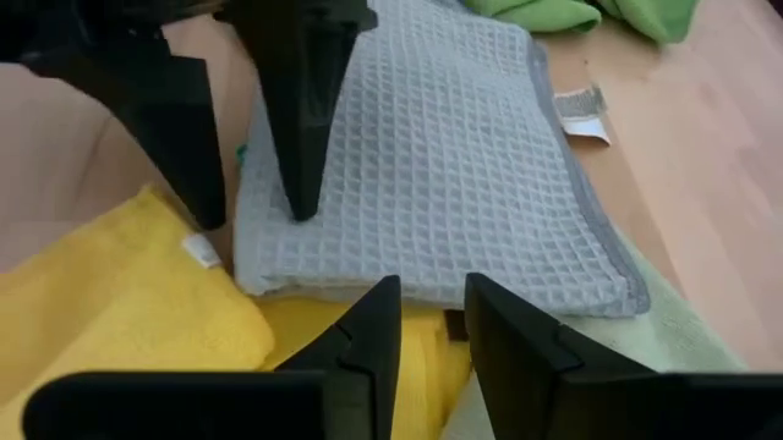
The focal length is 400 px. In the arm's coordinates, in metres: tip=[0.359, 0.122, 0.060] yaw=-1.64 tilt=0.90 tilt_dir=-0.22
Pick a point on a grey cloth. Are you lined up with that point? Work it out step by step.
Grey cloth: pixel (458, 196)
Spot straight below the gripper: (384, 349)
Offset right in the picture ≈ 0.025 m
Offset up in the picture ≈ 0.060 m
Picture right, in the arm's axes = (cos(yaw), sin(yaw)) = (cos(-1.64), sin(-1.64)) = (-0.069, -0.998)
Picture up, in the arm's axes = (-sin(yaw), cos(yaw)) = (0.998, -0.069)
Move = offset right * picture right + offset up * picture up = 0.025 * (-0.069, -0.998) + 0.060 * (0.998, -0.069) = (0.058, -0.029) m
Target = tip + move = (0.359, 0.122) + (0.058, -0.029) = (0.417, 0.093) m
Length of the move = sqrt(0.058^2 + (-0.029)^2) = 0.065 m
Lined up (within 0.02 m)? 0.065 >= 0.02, so no
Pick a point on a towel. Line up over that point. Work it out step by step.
Towel: pixel (115, 304)
Spot straight below the gripper: (384, 349)
Offset right in the picture ≈ -0.101 m
Offset up in the picture ≈ 0.005 m
Picture right, in the arm's axes = (cos(yaw), sin(yaw)) = (cos(-1.64), sin(-1.64)) = (-0.069, -0.998)
Picture up, in the arm's axes = (-sin(yaw), cos(yaw)) = (0.998, -0.069)
Move = offset right * picture right + offset up * picture up = -0.101 * (-0.069, -0.998) + 0.005 * (0.998, -0.069) = (0.012, 0.100) m
Target = tip + move = (0.359, 0.122) + (0.012, 0.100) = (0.371, 0.222) m
Length of the move = sqrt(0.012^2 + 0.100^2) = 0.101 m
Lined up already (within 0.02 m)? 0.101 >= 0.02, so no
